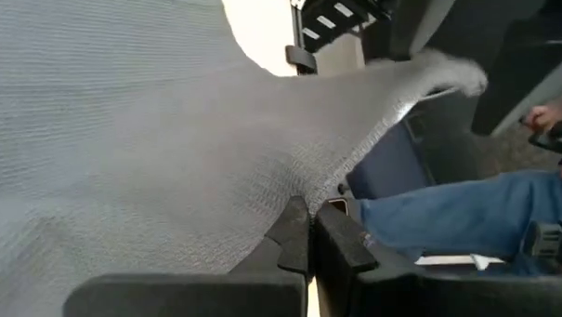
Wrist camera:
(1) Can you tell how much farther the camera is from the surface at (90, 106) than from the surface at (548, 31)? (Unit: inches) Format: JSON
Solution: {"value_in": 3.0}
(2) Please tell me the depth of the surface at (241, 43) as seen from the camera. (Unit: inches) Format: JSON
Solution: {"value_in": 13.8}
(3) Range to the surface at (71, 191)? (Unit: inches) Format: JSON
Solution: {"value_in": 7.8}
